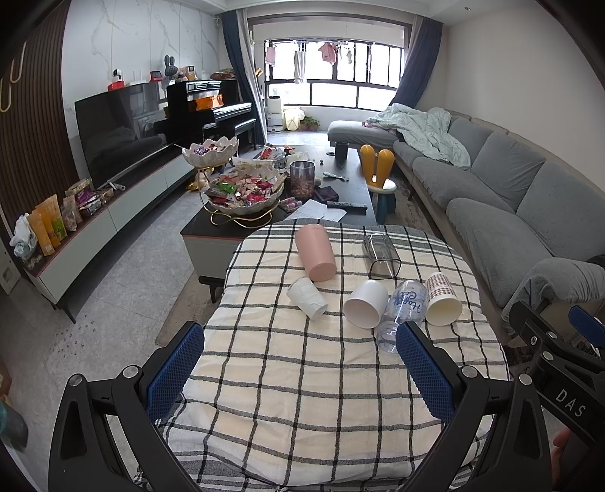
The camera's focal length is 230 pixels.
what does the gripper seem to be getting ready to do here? picking up or sorting cups
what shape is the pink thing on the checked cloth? it's roughly a cylinder.
need distance the small white paper cup at (306, 297) to the pink cup at (315, 252)
[cm] 10.0 centimeters
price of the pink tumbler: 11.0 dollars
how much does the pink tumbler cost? the pink tumbler costs 11.0 dollars.
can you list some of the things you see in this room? there are several cups on a checked cloth, a grey sofa, a tv, a piano, a coffee table with bowls of snacks, and curtains by a window.
